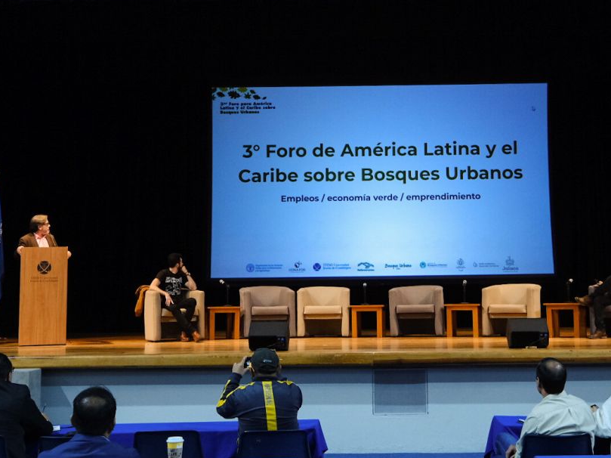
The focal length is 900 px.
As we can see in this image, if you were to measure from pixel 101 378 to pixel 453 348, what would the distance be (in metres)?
2.79

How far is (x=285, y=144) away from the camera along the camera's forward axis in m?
10.0

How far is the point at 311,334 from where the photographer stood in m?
9.44

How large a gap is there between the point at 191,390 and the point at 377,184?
3.90 meters

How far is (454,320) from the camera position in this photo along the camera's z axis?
9.28 metres

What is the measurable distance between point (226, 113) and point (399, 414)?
14.7 ft

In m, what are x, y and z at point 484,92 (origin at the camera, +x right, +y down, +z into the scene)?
(1.98, -1.51, 9.92)

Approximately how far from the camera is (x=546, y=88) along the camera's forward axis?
9850mm

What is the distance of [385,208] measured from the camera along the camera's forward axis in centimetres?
998

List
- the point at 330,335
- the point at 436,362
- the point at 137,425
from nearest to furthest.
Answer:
1. the point at 137,425
2. the point at 436,362
3. the point at 330,335

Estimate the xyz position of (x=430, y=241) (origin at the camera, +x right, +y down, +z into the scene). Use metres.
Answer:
(1.38, 0.14, 9.92)

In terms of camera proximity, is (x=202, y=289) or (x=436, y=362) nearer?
(x=436, y=362)

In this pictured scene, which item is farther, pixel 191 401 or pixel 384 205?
pixel 384 205

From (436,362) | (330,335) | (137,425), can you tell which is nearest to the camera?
(137,425)

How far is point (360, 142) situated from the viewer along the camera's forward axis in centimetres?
1001

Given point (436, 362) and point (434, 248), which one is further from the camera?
point (434, 248)

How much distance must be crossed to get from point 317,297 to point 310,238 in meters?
0.71

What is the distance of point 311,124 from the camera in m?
10.0

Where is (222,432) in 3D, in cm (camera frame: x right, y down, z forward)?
(-43, 106, 471)

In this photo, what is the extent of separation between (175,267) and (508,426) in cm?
475

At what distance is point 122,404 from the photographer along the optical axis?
6.92 m

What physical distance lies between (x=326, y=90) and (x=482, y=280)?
2.72 meters

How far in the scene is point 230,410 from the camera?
14.7ft
